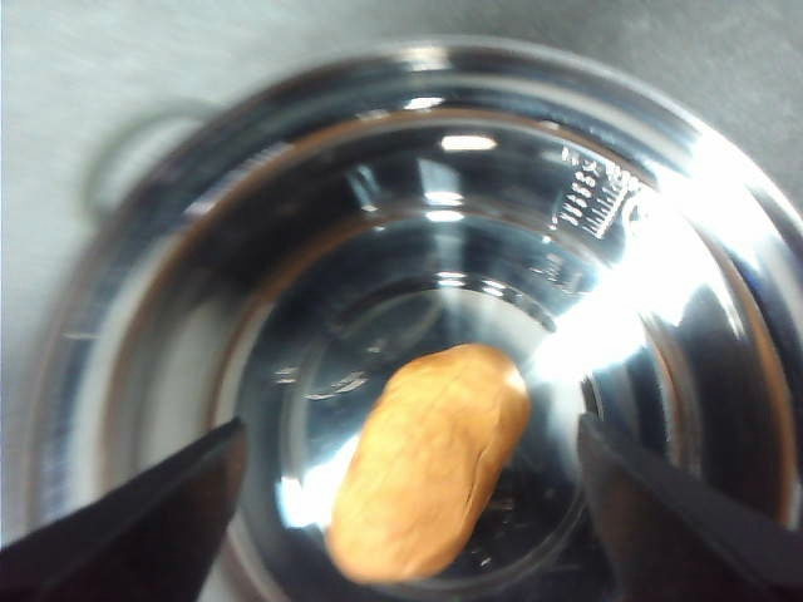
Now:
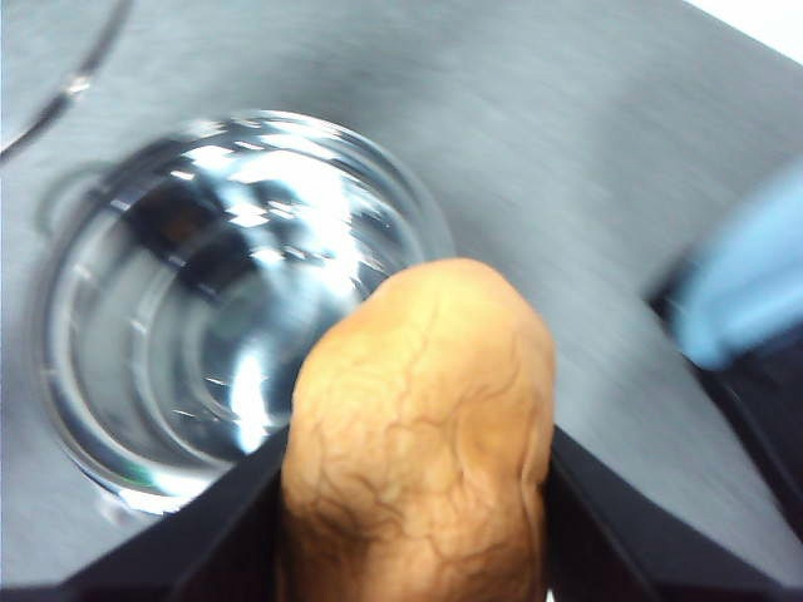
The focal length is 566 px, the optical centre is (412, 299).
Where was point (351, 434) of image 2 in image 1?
moved
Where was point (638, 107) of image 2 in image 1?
out of view
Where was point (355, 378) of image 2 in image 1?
moved
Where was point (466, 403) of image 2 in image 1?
moved
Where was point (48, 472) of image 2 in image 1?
hidden
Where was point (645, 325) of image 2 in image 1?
out of view
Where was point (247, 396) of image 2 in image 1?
hidden
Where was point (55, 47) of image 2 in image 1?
out of view
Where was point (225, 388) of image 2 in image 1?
hidden
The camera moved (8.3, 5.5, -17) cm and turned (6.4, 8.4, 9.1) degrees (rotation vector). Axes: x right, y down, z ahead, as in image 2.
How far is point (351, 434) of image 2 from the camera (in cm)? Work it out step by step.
In image 1: it moved, so can't triangulate
Estimated depth ≈ 8.4 cm
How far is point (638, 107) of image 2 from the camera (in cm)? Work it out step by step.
In image 1: out of view, so can't triangulate
Estimated depth ≈ 51.8 cm
